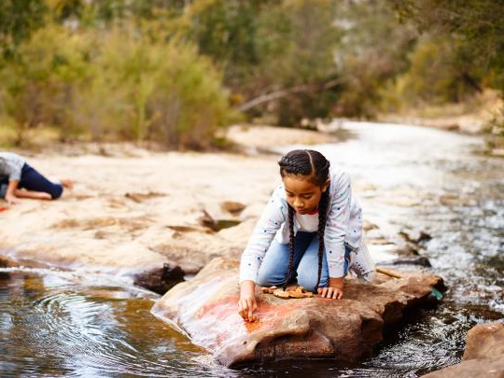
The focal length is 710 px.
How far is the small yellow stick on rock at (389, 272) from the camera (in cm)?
551.6
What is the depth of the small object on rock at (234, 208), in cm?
987.5
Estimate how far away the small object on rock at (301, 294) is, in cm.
443.0
